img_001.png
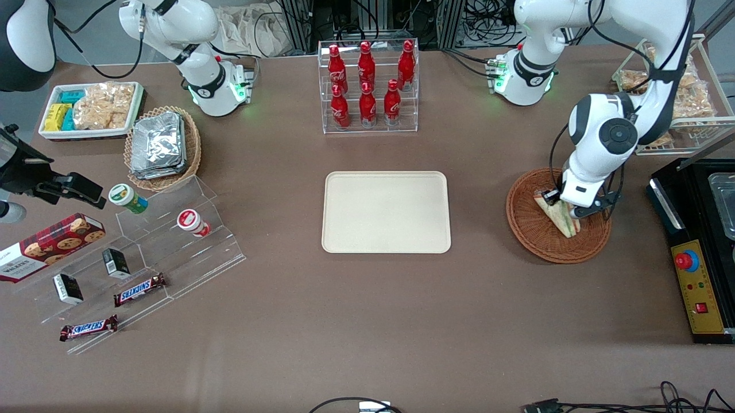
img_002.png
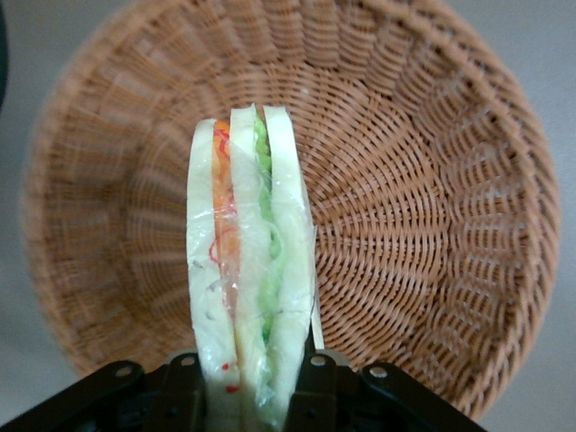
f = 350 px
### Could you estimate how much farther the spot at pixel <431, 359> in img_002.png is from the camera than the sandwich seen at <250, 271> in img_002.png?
Roughly 9.3cm.

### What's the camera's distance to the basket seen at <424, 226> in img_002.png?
Roughly 21.7cm.

